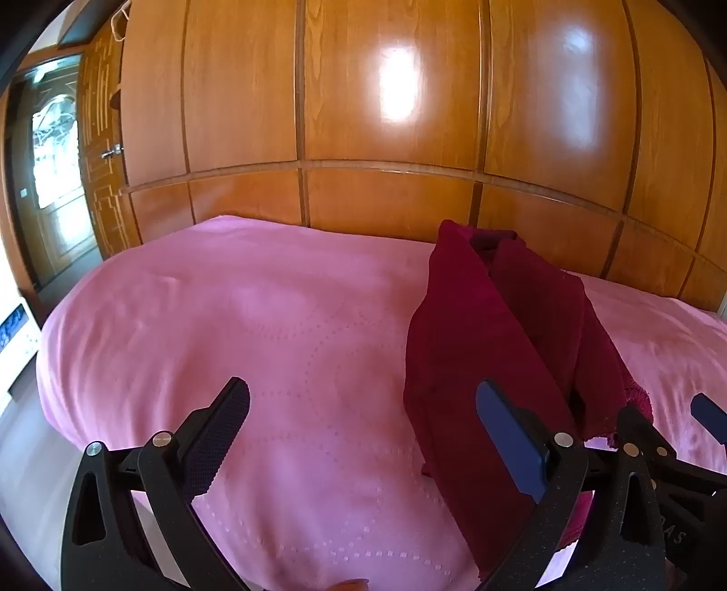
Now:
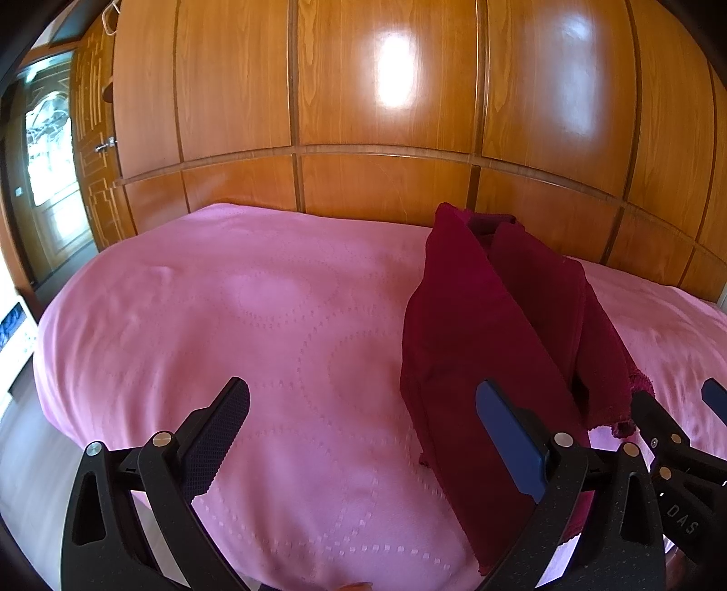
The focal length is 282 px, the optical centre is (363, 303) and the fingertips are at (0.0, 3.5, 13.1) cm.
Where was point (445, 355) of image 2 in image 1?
[447, 371]
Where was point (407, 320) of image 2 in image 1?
[411, 334]
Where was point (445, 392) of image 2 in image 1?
[447, 406]
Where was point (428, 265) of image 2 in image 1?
[431, 281]
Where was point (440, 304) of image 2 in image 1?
[442, 322]
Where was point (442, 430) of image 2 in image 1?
[443, 442]
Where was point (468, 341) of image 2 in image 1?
[468, 358]
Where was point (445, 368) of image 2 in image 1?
[446, 384]
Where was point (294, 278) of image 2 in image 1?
[301, 291]
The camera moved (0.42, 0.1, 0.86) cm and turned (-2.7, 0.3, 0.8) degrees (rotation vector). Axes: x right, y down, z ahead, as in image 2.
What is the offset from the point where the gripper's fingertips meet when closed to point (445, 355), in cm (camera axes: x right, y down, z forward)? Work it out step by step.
Same point in image 1: (447, 371)
Lens distortion: small
With the camera's turn undone = (447, 371) rotated by (2.7, -0.3, -0.8) degrees = (445, 356)
Parallax in y = 356 - 355 = 1 px, too small to triangulate
Depth ≈ 21.3 cm
Right of the camera ≈ 6.5 cm
Down from the camera ≈ 4.1 cm
From the fingertips = (right, down, depth) - fingertips = (6.5, 4.1, 21.3) - (0.0, 3.5, 13.1) = (6.5, 0.6, 8.2) cm
Between the fingers? no
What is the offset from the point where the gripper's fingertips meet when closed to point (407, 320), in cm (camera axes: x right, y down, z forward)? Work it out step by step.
Same point in image 1: (411, 334)
Lens distortion: small
With the camera's turn undone = (411, 334) rotated by (2.7, -0.3, -0.8) degrees = (410, 320)
Parallax in x = 410 - 407 = 3 px, too small to triangulate
Depth ≈ 27.8 cm
Right of the camera = (x - centre x) × depth / focal length = (407 - 363) × 27.8 / 282 = 4.3 cm
Down from the camera = (y - centre y) × depth / focal length = (320 - 303) × 27.8 / 282 = 1.7 cm
From the fingertips = (right, down, depth) - fingertips = (4.3, 1.7, 27.8) - (0.0, 3.5, 13.1) = (4.3, -1.8, 14.7) cm
Between the fingers? no
